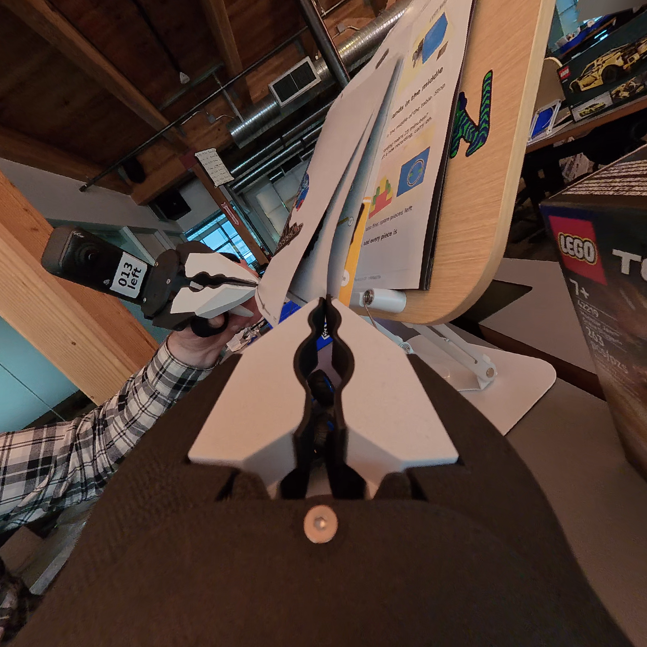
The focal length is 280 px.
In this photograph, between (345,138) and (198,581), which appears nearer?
(198,581)

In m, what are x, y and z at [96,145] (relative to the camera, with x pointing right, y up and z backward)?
(-3.077, 2.413, -3.932)

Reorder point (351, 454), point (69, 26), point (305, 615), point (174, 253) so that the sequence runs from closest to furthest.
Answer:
point (305, 615) < point (351, 454) < point (174, 253) < point (69, 26)

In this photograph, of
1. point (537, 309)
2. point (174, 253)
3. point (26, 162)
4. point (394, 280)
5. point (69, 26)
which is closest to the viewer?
point (394, 280)

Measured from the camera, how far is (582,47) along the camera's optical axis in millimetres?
1294

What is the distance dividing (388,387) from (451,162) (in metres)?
0.16

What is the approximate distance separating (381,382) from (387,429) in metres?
0.02

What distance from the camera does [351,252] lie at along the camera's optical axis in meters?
0.15

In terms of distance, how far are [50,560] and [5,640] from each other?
2.16m

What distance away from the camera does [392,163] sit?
0.23 m

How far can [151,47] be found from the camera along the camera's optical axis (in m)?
3.13

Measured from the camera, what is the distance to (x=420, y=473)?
0.200ft

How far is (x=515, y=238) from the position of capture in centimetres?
226.2

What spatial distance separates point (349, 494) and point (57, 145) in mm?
5196

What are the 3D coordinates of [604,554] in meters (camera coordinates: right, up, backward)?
(0.163, -0.134, -0.161)

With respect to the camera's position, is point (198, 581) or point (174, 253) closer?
point (198, 581)

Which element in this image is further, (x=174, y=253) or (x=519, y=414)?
(x=174, y=253)

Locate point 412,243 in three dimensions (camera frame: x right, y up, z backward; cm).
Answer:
(5.9, 5.2, -18.6)

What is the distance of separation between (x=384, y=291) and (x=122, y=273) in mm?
253

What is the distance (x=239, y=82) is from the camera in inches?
158.60

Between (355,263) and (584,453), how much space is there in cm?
22.6

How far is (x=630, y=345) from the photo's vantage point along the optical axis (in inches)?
4.79

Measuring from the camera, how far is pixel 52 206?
118.52 inches
